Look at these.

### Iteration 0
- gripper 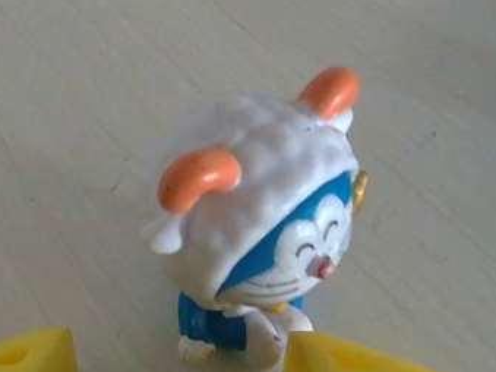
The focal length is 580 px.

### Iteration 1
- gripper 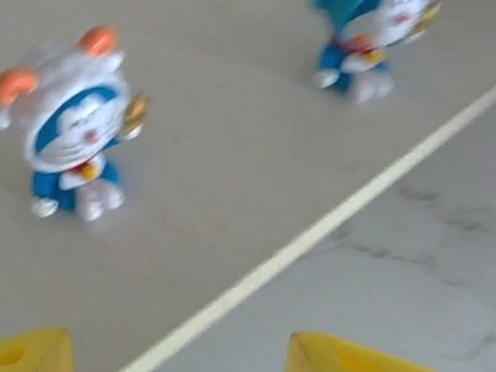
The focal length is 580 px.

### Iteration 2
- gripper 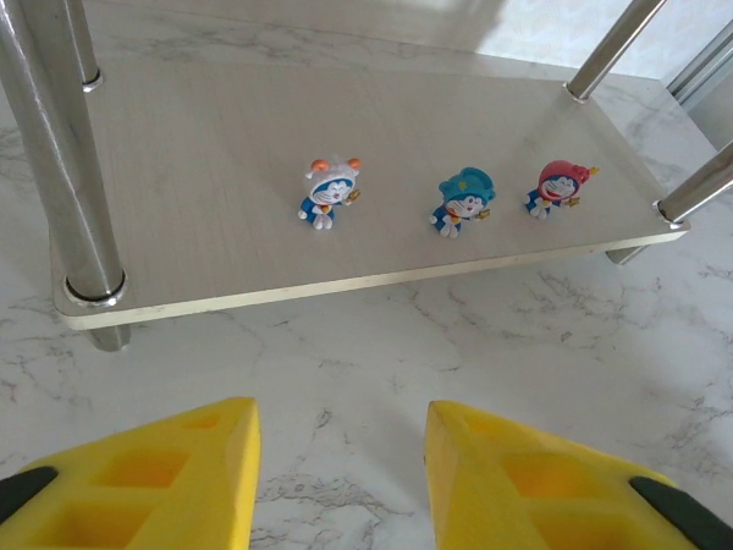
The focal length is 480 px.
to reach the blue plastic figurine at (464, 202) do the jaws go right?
Yep

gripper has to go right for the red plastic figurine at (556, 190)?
Yep

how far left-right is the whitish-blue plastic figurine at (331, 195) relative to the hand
For the whitish-blue plastic figurine at (331, 195): 1 centimeter to the left.

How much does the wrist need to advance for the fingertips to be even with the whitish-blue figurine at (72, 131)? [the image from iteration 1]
5 centimeters along the approach axis.

